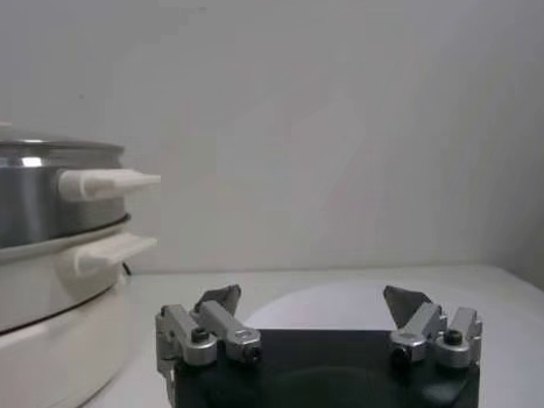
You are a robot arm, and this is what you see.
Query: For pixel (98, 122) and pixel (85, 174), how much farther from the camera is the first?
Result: around 392 mm
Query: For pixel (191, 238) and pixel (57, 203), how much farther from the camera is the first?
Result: around 400 mm
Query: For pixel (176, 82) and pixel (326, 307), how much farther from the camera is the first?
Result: around 185 mm
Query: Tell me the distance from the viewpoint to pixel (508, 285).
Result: around 571 mm
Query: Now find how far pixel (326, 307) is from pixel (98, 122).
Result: around 510 mm
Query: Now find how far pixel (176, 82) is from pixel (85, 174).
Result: around 405 mm
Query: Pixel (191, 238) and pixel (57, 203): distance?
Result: around 405 mm
